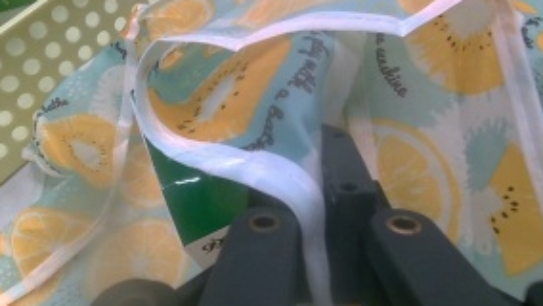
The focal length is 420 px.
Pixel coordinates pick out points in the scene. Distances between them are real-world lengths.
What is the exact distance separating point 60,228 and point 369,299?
0.197m

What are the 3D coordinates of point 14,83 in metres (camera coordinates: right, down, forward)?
(-0.139, -0.038, 0.221)

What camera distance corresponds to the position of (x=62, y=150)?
22.2cm

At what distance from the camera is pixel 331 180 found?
8.3 centimetres

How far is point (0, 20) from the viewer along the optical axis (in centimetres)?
34.8

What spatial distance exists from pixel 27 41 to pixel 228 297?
0.706 ft

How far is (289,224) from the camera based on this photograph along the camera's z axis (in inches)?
2.83

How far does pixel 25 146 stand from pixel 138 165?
7.2 centimetres

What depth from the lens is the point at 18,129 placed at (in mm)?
238

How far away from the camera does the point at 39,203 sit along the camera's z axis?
0.224m

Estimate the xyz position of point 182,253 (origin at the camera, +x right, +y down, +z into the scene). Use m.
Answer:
(-0.045, 0.050, 0.212)

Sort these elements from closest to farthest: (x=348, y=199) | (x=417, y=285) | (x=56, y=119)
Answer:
1. (x=417, y=285)
2. (x=348, y=199)
3. (x=56, y=119)

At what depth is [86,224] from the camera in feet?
0.739

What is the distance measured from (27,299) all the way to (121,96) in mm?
115

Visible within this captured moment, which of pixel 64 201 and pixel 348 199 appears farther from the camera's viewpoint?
pixel 64 201

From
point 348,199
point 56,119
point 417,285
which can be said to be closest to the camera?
point 417,285

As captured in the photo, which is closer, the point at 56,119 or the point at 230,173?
the point at 230,173

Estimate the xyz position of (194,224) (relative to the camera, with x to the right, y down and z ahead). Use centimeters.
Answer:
(-2.1, 2.0, 11.6)

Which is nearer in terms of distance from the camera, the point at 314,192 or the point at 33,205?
the point at 314,192

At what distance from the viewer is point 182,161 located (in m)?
0.094

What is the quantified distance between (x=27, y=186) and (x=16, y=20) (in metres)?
0.099

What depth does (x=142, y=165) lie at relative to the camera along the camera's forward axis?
9.31 inches

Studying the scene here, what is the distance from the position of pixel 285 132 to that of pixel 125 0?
0.211 metres
